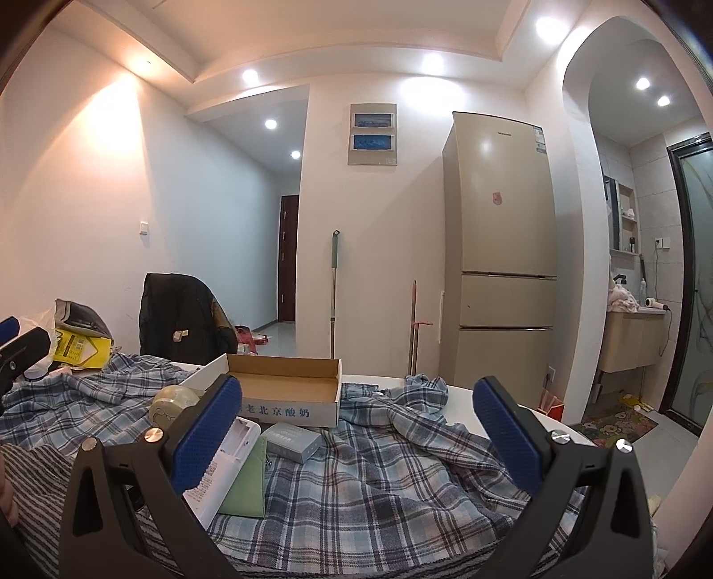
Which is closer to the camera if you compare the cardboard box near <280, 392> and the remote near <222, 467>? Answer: remote
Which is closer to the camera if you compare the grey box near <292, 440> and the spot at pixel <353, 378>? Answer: grey box near <292, 440>
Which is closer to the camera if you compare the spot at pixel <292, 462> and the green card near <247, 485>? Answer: green card near <247, 485>
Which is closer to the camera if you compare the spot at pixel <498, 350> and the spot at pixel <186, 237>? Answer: spot at pixel <498, 350>
